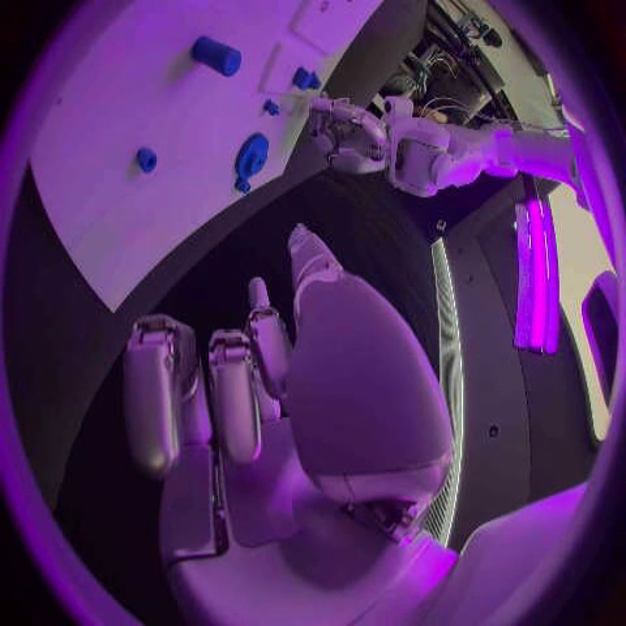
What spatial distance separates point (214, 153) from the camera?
153mm

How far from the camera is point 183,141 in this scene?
10.6 cm

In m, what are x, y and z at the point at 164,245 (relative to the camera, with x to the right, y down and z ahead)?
(-0.182, -0.068, 0.172)

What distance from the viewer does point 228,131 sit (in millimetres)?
146

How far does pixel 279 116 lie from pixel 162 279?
26.7cm

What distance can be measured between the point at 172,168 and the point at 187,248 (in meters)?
0.15

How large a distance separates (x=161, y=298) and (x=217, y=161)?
0.658 ft

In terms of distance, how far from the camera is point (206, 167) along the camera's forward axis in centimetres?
15.8

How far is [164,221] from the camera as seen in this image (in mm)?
149

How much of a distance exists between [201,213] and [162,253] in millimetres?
71

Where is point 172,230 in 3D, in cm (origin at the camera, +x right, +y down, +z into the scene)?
(-16.9, -8.2, 17.1)

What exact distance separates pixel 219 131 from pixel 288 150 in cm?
21.0

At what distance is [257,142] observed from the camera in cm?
19.2

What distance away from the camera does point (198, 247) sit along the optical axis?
0.891ft

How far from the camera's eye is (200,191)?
0.17 metres

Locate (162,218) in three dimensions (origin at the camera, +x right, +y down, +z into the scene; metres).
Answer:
(-0.161, -0.083, 0.143)

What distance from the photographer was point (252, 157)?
0.20m
